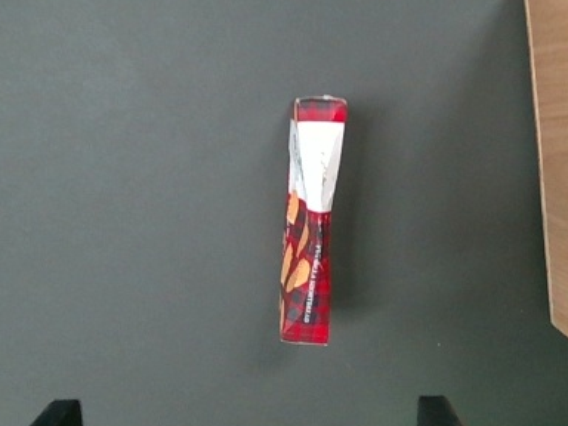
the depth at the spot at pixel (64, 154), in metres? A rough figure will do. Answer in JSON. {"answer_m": 0.58}
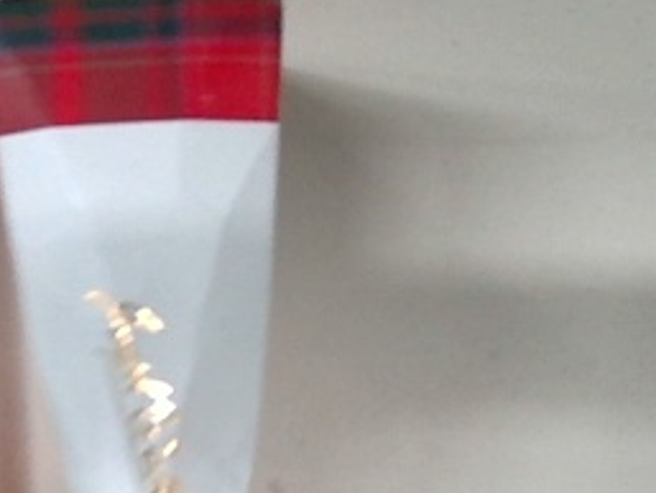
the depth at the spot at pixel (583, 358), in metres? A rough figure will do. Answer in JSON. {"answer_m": 0.24}
